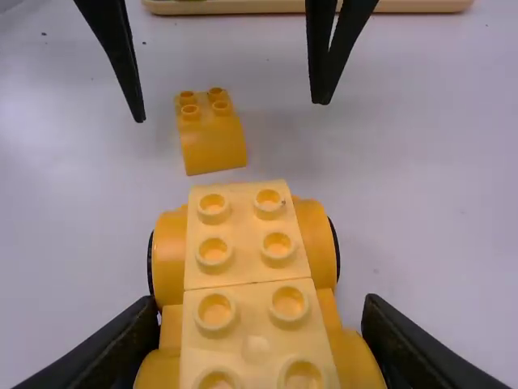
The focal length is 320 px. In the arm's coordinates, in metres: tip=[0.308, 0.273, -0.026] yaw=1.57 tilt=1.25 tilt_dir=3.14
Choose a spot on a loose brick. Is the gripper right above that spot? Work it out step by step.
Loose brick: at (212, 146)
Spot straight below the gripper: (262, 314)
Gap right in the picture ~ -0.024 m
Gap up in the picture ~ 0.089 m
Picture right, in the arm's axes = (cos(yaw), sin(yaw)) = (cos(1.57), sin(1.57)) = (0.001, 1.000)
Picture up, in the arm's axes = (-sin(yaw), cos(yaw)) = (-1.000, 0.001)
Move = gap right * picture right + gap up * picture up = -0.024 * (0.001, 1.000) + 0.089 * (-1.000, 0.001) = (-0.089, -0.024) m
New position = tip + move = (0.308, 0.273) + (-0.089, -0.024) = (0.219, 0.249) m
Distance to move = sqrt((-0.089)**2 + (-0.024)**2) = 0.092 m
Lined up (within 0.02 m)? 0.092 >= 0.02, so no
